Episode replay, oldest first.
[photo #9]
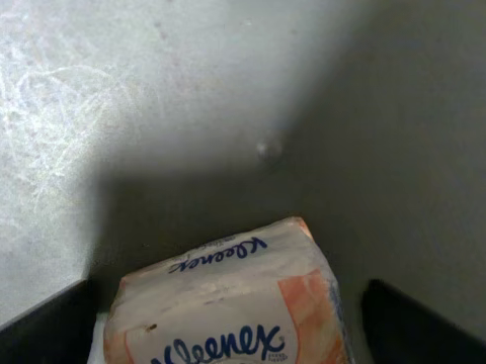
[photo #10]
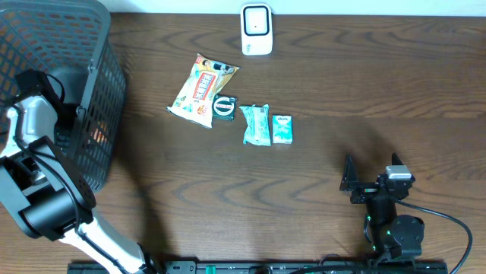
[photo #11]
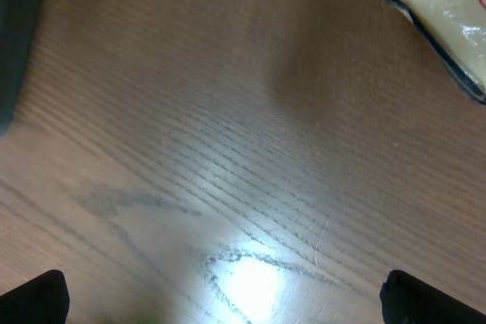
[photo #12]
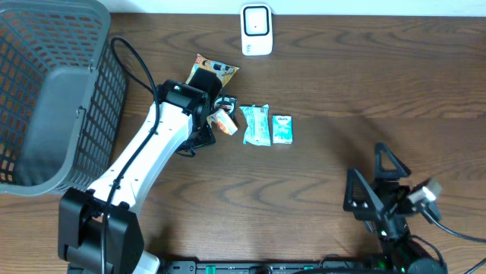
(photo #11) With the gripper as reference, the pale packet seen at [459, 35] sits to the right.
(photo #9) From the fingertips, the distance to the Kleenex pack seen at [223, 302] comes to 27 millimetres.
